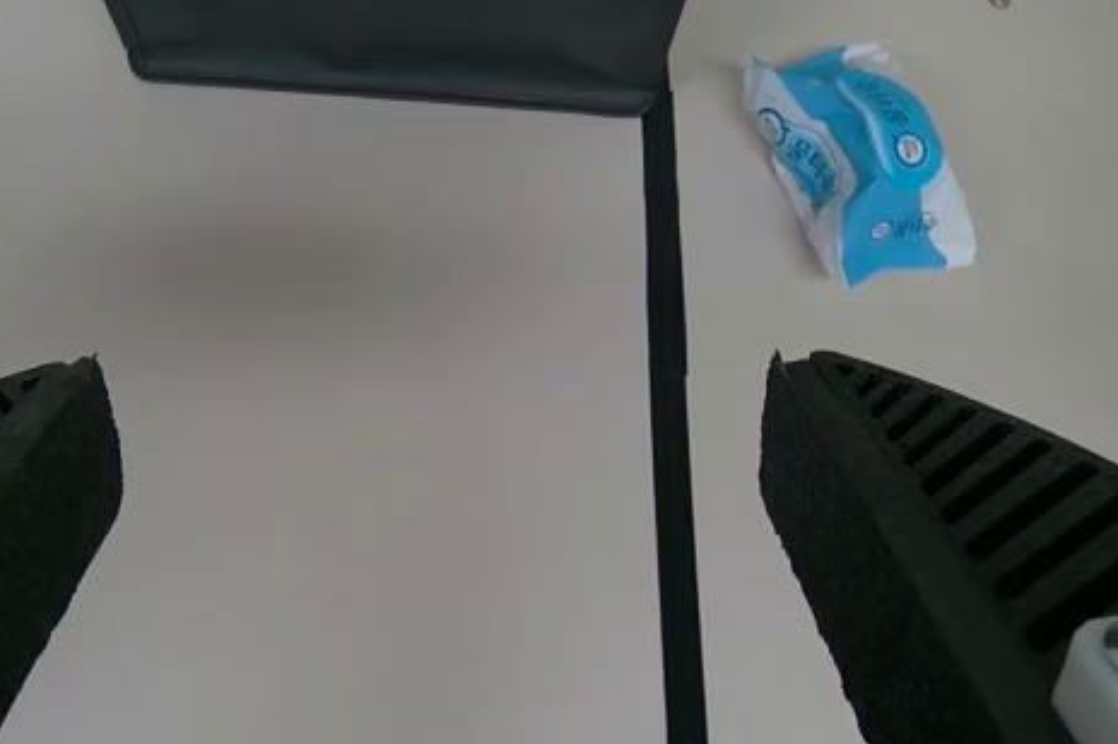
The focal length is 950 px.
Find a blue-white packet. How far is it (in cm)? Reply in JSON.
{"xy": [861, 167], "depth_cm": 46.4}
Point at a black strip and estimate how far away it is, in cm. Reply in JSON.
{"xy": [663, 232], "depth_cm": 50.6}
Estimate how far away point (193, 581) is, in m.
0.411
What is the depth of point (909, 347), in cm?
48.8
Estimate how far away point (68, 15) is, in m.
0.537
